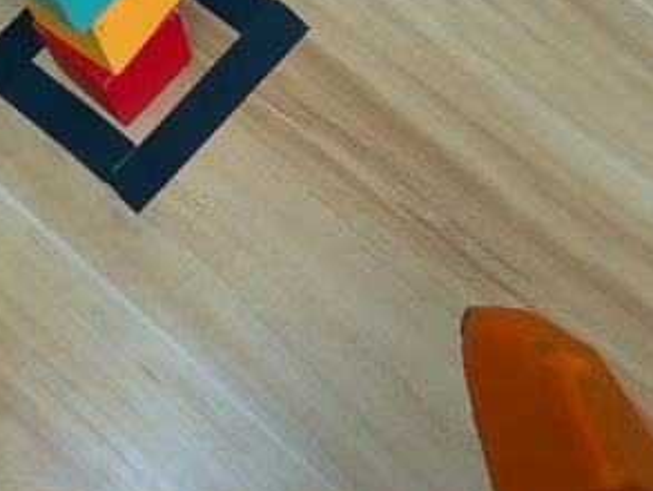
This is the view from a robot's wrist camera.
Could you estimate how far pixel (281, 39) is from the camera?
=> Approximately 35.8 cm
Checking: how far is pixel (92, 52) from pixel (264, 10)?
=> Approximately 9.1 cm
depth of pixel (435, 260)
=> Approximately 33.6 cm
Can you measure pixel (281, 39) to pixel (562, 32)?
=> Approximately 10.8 cm
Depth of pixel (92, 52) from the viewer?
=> Approximately 29.5 cm
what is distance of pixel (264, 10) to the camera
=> Approximately 36.2 cm
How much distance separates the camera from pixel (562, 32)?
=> Approximately 35.9 cm
